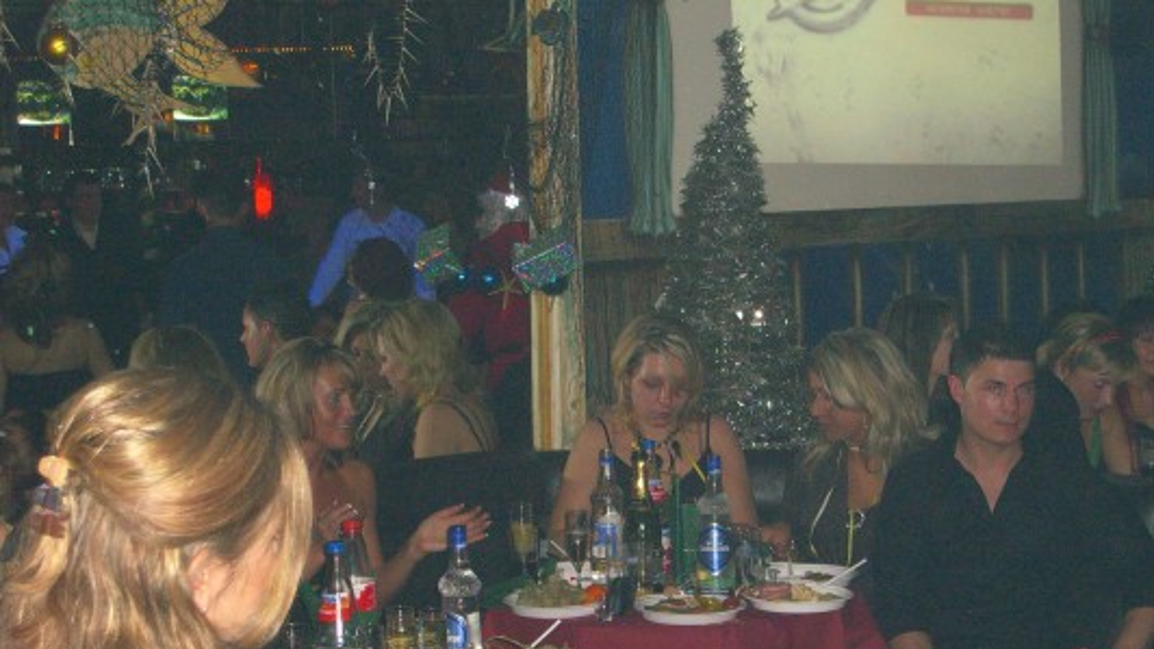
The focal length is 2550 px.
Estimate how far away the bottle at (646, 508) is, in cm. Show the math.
Edges: (640, 441), (647, 594)
True size ≈ 32.0 cm
Apparent size = √((647 − 640)² + (594 − 441)²) = 153 px
Depth = focal length × true size ÷ apparent size = 2550 × 32.0 ÷ 153 = 533.3 cm
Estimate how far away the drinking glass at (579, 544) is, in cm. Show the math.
Edges: (578, 510), (578, 579)
True size ≈ 14.8 cm
Apparent size = 579 − 510 = 69 px
Depth = focal length × true size ÷ apparent size = 2550 × 14.8 ÷ 69 = 547.0 cm
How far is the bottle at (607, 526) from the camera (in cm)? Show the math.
Edges: (608, 449), (607, 587)
True size ≈ 29.4 cm
Apparent size = √((608 − 607)² + (587 − 449)²) = 138 px
Depth = focal length × true size ÷ apparent size = 2550 × 29.4 ÷ 138 = 543.3 cm
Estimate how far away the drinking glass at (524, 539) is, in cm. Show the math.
Edges: (520, 500), (529, 578)
True size ≈ 16.7 cm
Apparent size = √((529 − 520)² + (578 − 500)²) = 79 px
Depth = focal length × true size ÷ apparent size = 2550 × 16.7 ÷ 79 = 539.1 cm
